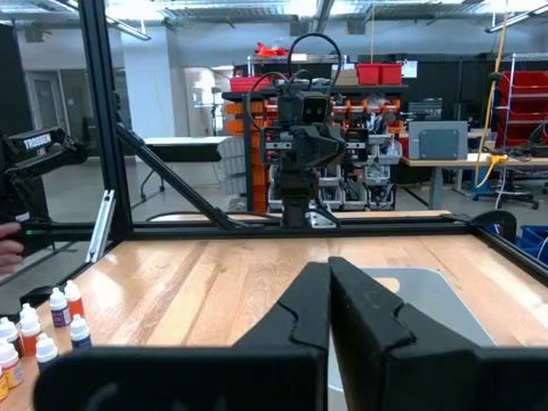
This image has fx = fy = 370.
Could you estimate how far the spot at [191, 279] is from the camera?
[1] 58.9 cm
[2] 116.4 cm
1
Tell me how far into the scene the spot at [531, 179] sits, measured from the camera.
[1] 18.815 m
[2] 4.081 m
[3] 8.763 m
2
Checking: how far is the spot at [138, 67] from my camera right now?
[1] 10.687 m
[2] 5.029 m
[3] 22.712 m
2
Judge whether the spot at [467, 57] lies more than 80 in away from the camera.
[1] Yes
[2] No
1
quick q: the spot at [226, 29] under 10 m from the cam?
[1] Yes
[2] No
1
